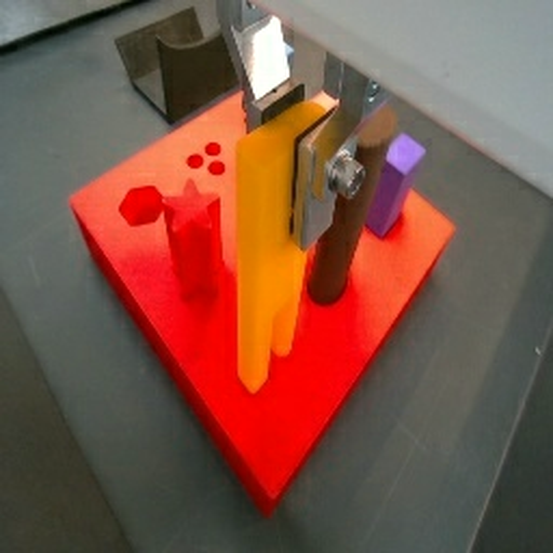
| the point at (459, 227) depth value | 0.360 meters |
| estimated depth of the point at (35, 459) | 0.206 meters |
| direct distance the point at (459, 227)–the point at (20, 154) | 0.473 meters |
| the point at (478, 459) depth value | 0.252 meters |
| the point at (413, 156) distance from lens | 0.246 meters |
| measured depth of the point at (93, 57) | 0.453 meters |
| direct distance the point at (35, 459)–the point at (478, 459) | 0.305 meters |
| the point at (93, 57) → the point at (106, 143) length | 0.146 meters |
